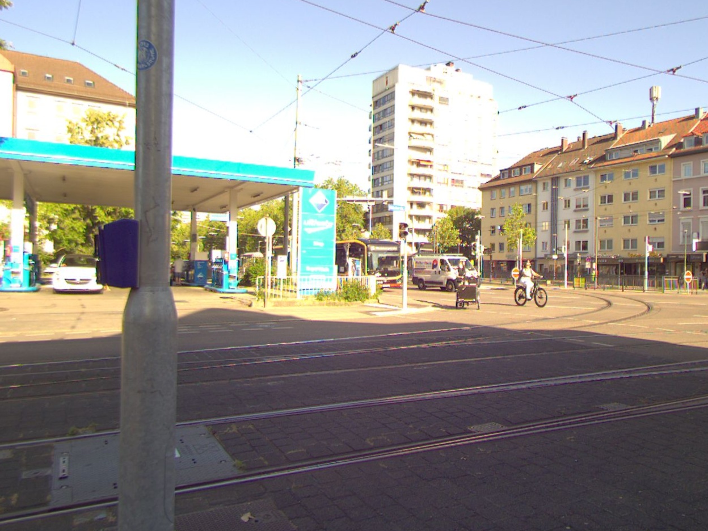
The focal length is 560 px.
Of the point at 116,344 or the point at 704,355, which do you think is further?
the point at 116,344

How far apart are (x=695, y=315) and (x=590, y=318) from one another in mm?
3373

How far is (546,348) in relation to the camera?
8.71 metres

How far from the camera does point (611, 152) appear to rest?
225ft

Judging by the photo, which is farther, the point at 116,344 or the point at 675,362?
the point at 116,344

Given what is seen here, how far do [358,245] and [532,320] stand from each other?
21856 millimetres

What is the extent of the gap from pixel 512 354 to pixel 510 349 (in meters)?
0.41

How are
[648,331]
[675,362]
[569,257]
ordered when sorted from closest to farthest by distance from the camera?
1. [675,362]
2. [648,331]
3. [569,257]

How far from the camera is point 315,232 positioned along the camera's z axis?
65.7ft

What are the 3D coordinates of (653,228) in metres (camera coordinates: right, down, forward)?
(34.96, -4.14, 62.73)

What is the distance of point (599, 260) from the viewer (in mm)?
71604

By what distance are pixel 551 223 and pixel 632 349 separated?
236ft

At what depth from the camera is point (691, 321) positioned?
13.2m

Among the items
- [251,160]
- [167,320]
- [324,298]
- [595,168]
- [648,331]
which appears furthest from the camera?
[595,168]

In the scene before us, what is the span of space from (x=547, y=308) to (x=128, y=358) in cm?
1310

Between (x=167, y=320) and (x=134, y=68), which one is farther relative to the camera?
(x=167, y=320)

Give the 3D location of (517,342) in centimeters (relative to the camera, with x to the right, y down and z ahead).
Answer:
(281, 128, 945)

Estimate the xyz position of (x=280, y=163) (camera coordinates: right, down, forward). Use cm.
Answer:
(-305, -413, 2368)

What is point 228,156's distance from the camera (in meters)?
22.8

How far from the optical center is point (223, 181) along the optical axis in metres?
25.5

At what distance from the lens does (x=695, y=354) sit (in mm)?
8359

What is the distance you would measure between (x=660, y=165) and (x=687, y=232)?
35.7ft

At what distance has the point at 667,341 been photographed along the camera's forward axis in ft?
32.3
